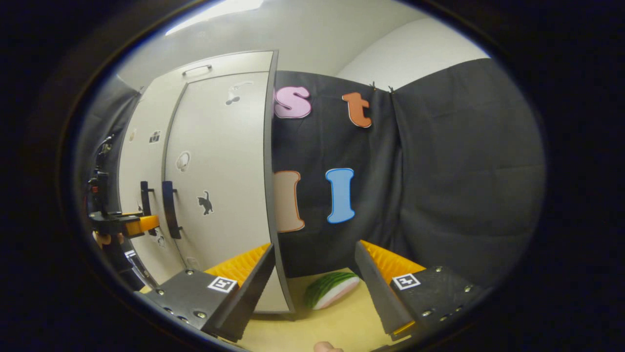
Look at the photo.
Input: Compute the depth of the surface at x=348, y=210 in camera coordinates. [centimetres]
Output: 74.0 cm
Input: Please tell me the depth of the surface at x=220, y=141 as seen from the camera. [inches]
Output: 11.1 in
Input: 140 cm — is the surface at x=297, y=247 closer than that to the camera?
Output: yes
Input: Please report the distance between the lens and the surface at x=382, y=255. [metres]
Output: 0.108 m
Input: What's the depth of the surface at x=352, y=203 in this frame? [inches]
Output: 29.4 in
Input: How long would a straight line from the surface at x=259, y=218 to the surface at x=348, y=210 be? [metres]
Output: 0.534 m
